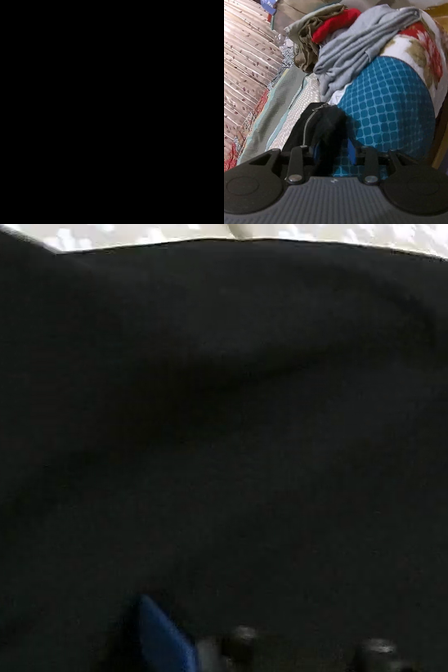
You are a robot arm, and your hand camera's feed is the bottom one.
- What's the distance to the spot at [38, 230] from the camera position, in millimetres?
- 227 millimetres
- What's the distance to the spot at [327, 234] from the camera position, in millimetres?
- 292 millimetres
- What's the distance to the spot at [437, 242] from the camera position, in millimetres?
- 352 millimetres
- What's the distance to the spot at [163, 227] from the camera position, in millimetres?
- 254 millimetres
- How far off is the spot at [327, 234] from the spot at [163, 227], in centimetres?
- 8.8 centimetres
